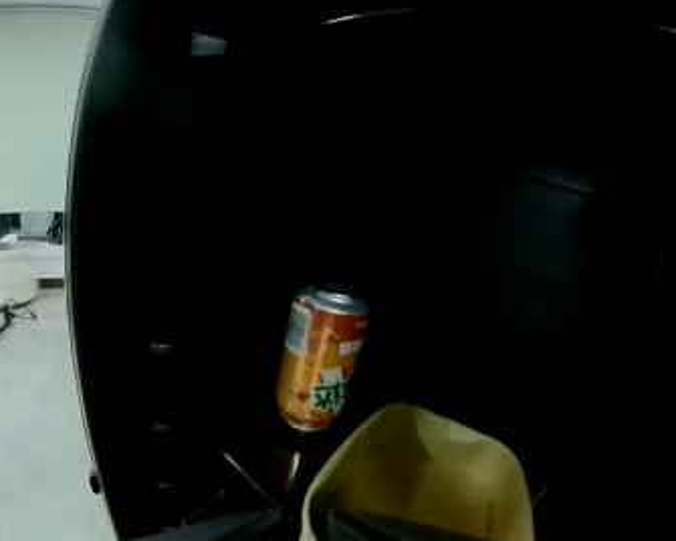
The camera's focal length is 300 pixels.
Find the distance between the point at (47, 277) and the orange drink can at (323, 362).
around 274.2 cm
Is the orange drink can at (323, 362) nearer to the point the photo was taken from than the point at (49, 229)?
yes
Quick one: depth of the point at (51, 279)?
around 183.3 cm
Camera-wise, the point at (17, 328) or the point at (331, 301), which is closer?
the point at (331, 301)
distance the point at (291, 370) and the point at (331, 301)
around 6.0 cm
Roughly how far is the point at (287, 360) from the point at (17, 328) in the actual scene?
around 204.1 cm
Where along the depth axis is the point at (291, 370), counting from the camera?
around 21.6 cm
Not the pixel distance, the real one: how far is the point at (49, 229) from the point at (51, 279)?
around 45.0 cm
